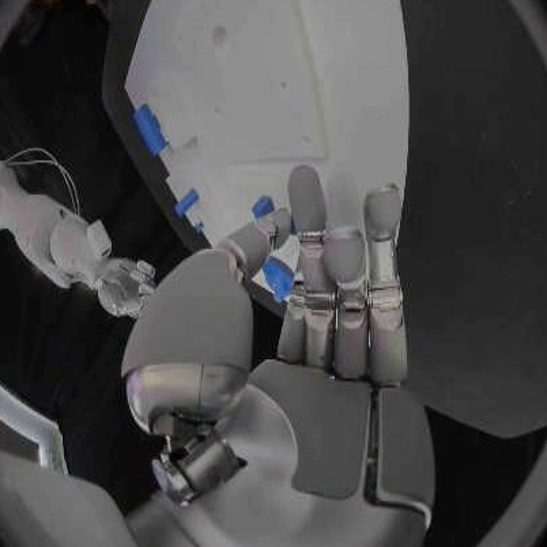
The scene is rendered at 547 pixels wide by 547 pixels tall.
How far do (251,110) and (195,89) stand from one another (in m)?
0.068

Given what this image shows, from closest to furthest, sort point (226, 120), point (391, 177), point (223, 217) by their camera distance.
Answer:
point (391, 177) → point (226, 120) → point (223, 217)

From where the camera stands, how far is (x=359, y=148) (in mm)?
90

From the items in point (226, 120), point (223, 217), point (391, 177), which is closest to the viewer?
point (391, 177)

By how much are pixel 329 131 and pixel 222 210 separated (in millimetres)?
182

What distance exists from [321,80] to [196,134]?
0.476ft

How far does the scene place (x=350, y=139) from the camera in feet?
0.294

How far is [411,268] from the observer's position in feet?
0.408

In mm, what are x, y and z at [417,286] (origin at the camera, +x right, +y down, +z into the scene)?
(125, 11, 131)

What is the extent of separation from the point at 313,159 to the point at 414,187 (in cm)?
6.7

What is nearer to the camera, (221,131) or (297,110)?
(297,110)

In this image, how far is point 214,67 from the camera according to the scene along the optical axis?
0.095 metres

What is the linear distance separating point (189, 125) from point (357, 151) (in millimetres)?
168

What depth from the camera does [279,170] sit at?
13.4 centimetres

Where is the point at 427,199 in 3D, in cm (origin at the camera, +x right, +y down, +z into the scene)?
(9.5, -3.4, 8.5)

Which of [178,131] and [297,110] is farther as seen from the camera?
[178,131]

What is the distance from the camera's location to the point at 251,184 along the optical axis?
0.166m

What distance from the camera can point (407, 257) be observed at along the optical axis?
121mm

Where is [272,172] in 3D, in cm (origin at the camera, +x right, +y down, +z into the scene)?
(-0.1, -6.5, 13.9)

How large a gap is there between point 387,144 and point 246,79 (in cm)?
9.2

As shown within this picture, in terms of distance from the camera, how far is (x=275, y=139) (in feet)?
0.367

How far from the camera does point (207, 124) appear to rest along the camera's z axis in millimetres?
143

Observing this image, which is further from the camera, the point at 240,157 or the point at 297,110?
the point at 240,157
